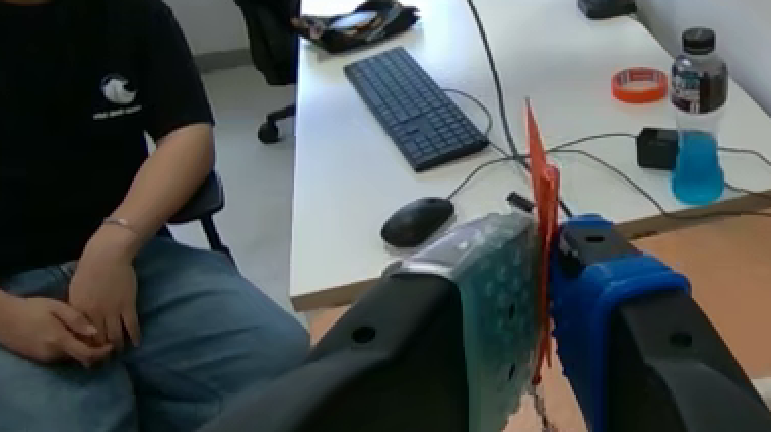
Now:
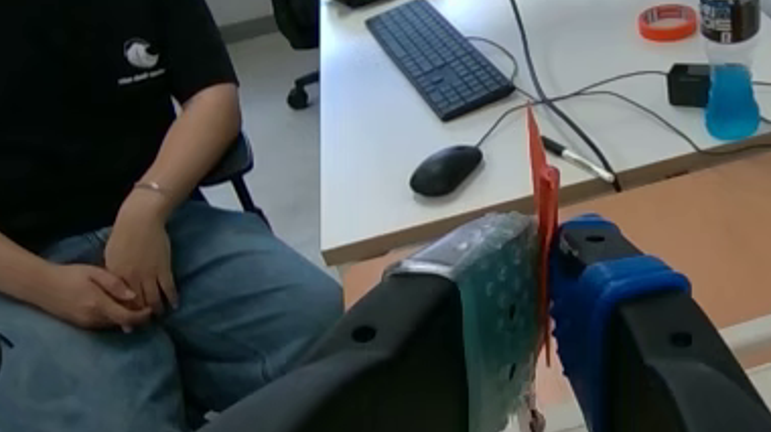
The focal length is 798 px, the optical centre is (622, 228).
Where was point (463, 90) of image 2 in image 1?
[438, 141]
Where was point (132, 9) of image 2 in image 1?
[113, 46]
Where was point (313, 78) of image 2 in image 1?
[286, 113]
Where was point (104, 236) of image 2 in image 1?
[69, 270]
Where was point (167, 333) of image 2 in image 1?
[126, 371]
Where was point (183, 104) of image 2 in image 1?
[157, 141]
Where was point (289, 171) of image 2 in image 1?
[255, 205]
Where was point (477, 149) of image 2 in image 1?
[449, 201]
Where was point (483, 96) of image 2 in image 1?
[457, 149]
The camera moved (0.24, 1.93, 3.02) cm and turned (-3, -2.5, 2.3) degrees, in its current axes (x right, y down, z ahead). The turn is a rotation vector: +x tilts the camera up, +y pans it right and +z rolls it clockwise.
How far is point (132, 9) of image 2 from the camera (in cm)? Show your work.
In image 1: (113, 46)
Lens distortion: too large to triangulate
Estimated depth: about 113.9 cm
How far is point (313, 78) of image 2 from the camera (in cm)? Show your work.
In image 1: (286, 113)
Lens distortion: small
Without the rotation = (286, 113) rotated by (3, 2.5, -2.3) degrees = (319, 85)
Parallax in y = 85 - 78 = 7 px, too small to triangulate
Estimated depth: about 263.4 cm
